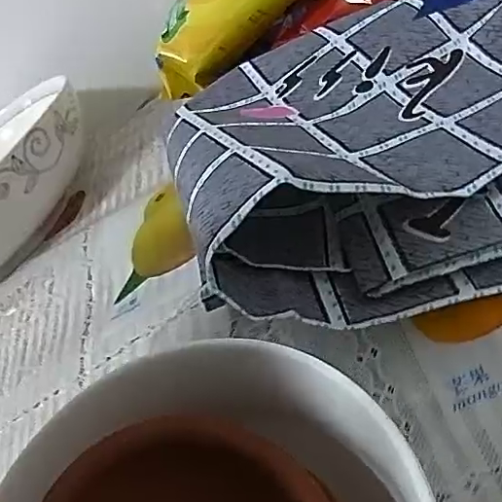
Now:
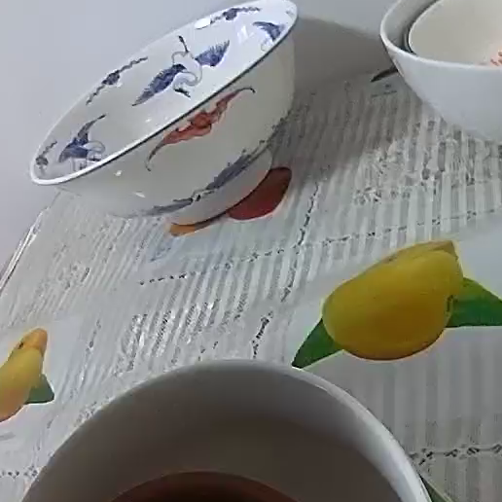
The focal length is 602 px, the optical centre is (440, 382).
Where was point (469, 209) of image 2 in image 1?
out of view
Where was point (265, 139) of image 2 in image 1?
out of view
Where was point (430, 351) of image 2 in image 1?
out of view
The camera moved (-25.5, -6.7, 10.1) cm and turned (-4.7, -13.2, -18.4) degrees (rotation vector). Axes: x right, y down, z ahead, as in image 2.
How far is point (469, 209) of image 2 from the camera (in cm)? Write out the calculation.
Match in image 1: out of view, so can't triangulate
Depth by eye ≈ 26.0 cm
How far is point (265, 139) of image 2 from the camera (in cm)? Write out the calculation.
Match in image 1: out of view, so can't triangulate
Depth by eye ≈ 29.0 cm
